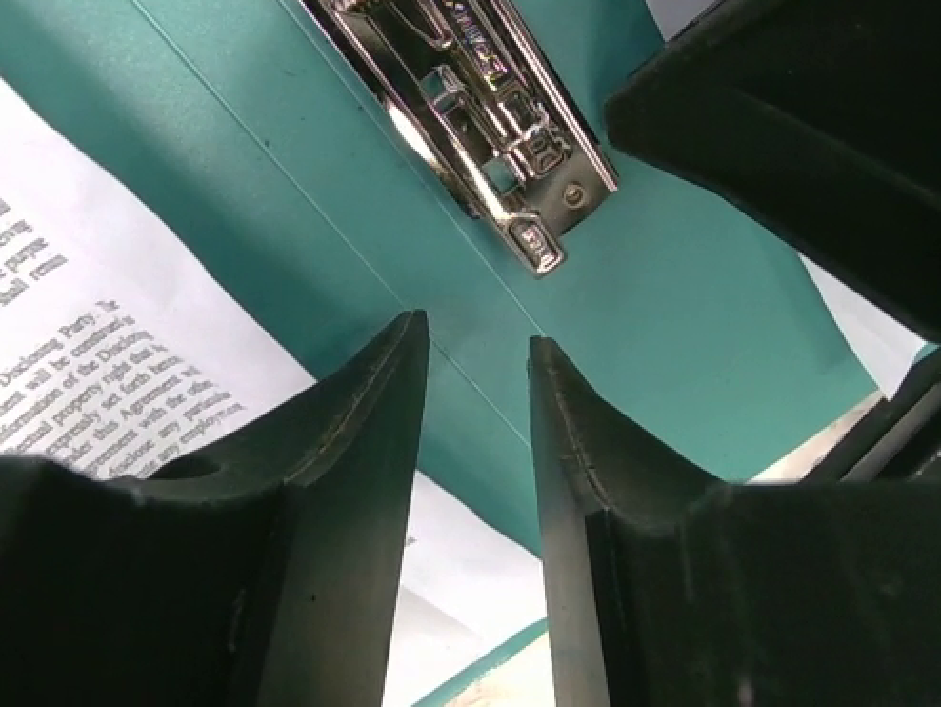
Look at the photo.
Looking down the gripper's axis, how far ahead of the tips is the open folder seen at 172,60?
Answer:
3.2 centimetres
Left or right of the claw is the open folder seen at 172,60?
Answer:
left
